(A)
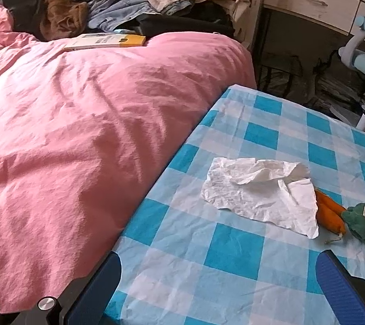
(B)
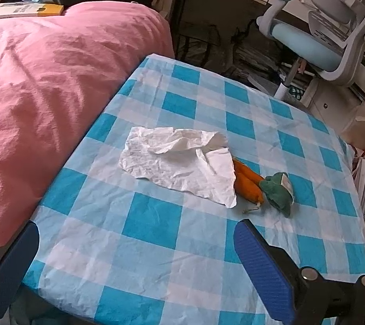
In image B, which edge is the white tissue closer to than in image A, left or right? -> left
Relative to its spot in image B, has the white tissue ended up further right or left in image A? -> right
